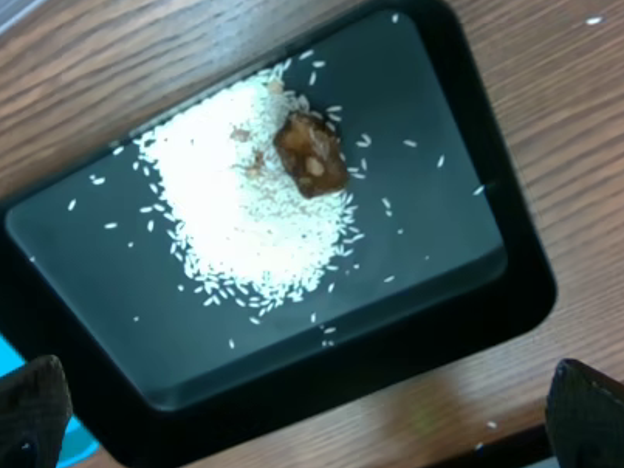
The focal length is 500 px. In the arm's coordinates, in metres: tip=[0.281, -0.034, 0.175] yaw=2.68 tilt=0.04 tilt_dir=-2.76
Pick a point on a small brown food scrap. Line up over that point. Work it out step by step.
Small brown food scrap: at (307, 143)
Going straight down, the gripper lands at: (299, 144)
Gap right in the image ≈ 0.004 m
Gap up in the image ≈ 0.000 m
Image right, in the arm's axes = (cos(yaw), sin(yaw)) = (cos(2.68), sin(2.68)) = (-0.895, 0.445)
Image up, in the arm's axes = (-sin(yaw), cos(yaw)) = (-0.445, -0.895)
Move = gap right * image right + gap up * image up = 0.004 * (-0.895, 0.445) + 0.000 * (-0.445, -0.895) = (-0.004, 0.002) m
Goal = tip + move = (0.281, -0.034) + (-0.004, 0.002) = (0.277, -0.032) m
Length of the move = sqrt((-0.004)^2 + 0.002^2) = 0.004 m
Lined up before the move (within 0.02 m)? 0.004 < 0.02, so yes
